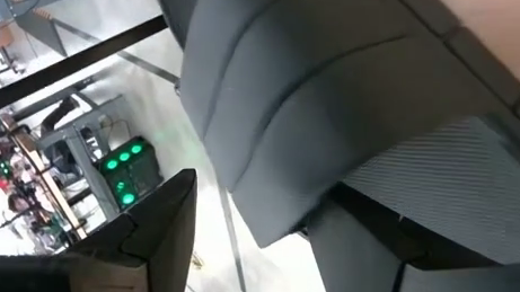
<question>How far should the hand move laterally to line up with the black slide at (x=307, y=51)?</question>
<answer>0.012 meters right</answer>
